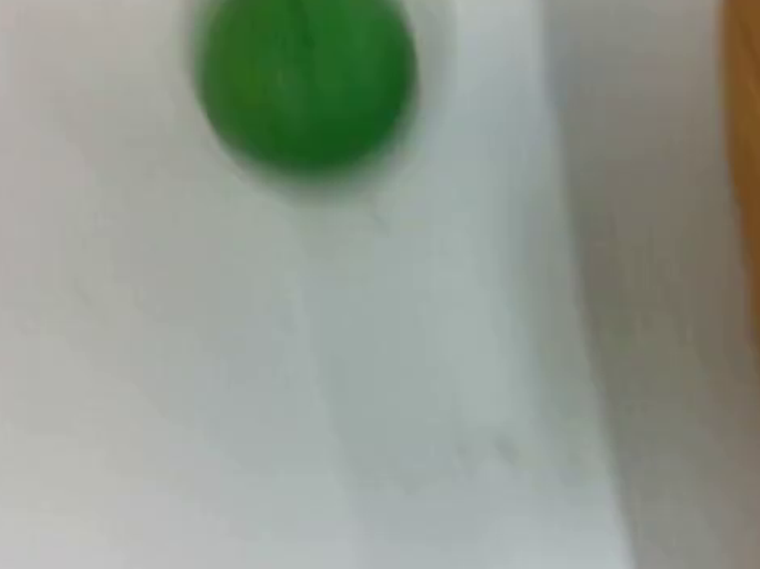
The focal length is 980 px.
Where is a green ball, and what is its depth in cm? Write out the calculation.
Pixel: (307, 76)
Edges: (195, 80), (415, 80)
Size in pixels = 415 - 195 = 220 px
Real size ≈ 4.6 cm
Distance = focal length × real size / size in pixels = 980 × 4.6 / 220 = 20.5 cm
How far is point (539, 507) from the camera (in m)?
0.237
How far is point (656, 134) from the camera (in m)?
0.243
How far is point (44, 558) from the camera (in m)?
0.216
